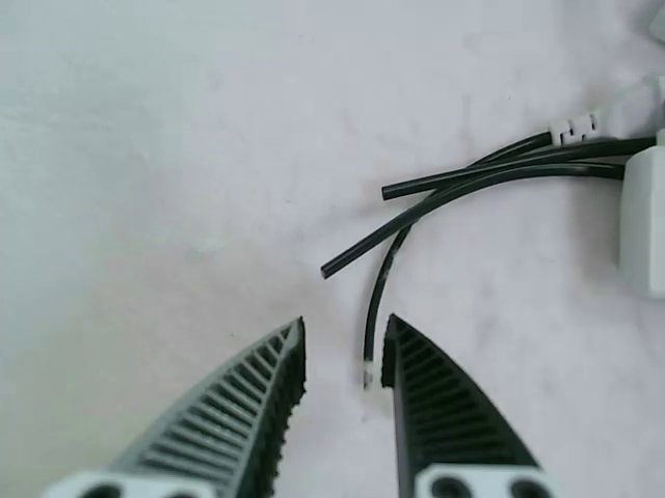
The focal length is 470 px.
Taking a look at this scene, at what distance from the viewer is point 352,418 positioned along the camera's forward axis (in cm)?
16.8

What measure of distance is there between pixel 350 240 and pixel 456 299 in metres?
0.045

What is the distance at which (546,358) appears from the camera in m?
0.162

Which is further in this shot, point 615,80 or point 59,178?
point 59,178

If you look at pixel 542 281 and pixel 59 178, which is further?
pixel 59 178

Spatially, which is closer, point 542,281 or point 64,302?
point 542,281

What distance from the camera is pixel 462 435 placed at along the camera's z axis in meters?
0.088

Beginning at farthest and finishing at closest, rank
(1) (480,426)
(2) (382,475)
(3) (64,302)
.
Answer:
1. (3) (64,302)
2. (2) (382,475)
3. (1) (480,426)

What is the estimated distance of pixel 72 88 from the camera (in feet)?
0.689

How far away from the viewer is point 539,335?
0.535 ft

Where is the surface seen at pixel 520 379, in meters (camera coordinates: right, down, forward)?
(0.064, 0.044, 0.162)

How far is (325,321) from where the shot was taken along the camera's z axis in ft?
0.575

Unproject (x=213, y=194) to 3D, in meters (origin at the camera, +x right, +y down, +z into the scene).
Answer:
(-0.049, -0.023, 0.191)

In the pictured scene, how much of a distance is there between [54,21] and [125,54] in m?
0.044

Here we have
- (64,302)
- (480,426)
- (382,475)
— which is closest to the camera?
(480,426)

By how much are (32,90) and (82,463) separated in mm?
163

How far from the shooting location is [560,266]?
166 mm

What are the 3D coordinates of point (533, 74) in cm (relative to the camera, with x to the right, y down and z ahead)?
(7.5, -6.6, 17.7)

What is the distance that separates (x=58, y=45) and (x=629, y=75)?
9.45 inches

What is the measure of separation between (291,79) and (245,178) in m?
0.045

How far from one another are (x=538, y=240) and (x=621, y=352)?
0.046 m

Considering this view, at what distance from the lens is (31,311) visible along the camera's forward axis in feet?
0.643

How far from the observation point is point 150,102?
20.2 centimetres
